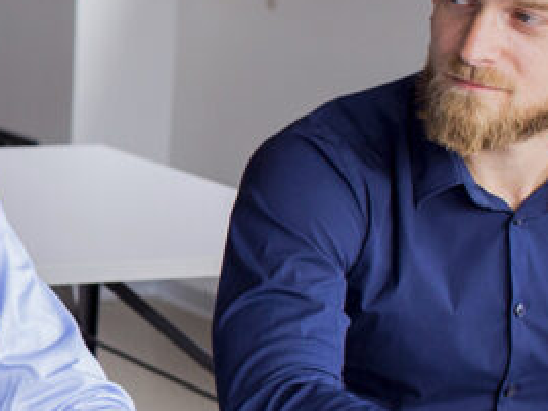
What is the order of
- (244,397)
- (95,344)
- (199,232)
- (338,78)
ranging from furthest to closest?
(338,78), (95,344), (199,232), (244,397)

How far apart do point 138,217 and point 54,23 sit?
241 centimetres

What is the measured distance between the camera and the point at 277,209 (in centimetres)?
201

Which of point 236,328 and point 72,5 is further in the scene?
point 72,5

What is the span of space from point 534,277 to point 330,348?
0.30 meters

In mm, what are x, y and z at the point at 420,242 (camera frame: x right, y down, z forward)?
(159, 41, 2059)

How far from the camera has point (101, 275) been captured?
2754mm

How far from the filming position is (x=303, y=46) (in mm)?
4993

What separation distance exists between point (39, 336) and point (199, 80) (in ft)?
11.7

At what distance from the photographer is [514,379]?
209 centimetres

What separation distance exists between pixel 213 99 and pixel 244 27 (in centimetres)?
25

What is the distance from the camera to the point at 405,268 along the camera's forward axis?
6.70 feet

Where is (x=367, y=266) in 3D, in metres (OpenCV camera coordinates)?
(0.10, 0.07, 2.05)

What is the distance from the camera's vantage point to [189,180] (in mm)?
3470

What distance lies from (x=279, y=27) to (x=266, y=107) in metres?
0.22

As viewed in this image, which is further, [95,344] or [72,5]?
[72,5]

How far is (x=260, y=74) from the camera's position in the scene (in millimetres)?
5155

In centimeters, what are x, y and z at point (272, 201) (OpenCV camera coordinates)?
(0, 0, 202)

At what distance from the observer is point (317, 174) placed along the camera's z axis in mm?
2036

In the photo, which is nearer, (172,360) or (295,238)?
(295,238)

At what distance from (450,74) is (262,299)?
0.32 metres

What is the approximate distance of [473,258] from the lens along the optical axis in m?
2.08

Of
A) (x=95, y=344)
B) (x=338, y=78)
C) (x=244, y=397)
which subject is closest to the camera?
(x=244, y=397)
